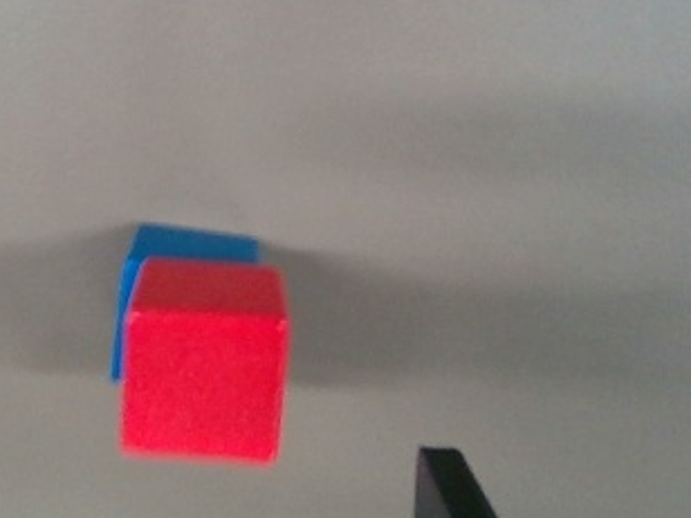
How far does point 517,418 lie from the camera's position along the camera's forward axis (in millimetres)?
399

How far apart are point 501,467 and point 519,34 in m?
0.189

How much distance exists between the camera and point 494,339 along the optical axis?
0.386 m

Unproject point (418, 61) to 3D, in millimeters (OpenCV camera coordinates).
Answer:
(28, -78, 344)

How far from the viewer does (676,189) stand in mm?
374

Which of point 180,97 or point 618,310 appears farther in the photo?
point 618,310

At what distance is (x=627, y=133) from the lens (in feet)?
1.193

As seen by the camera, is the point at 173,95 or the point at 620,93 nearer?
the point at 173,95

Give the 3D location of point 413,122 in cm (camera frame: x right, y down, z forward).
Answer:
(2.7, -5.5, 35.1)

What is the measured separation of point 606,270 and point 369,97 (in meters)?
0.125

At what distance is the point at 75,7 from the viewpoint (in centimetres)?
32.0

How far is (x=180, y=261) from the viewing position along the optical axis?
323 millimetres

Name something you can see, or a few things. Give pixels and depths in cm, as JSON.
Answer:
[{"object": "blue cube", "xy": [189, 250], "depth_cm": 34.5}, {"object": "red block", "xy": [203, 359], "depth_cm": 27.2}]

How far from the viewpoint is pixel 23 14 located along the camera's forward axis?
318 millimetres

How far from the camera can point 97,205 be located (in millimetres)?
347

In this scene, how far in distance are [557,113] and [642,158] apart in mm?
41

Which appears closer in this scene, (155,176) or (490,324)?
(155,176)

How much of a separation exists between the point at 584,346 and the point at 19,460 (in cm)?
25.0
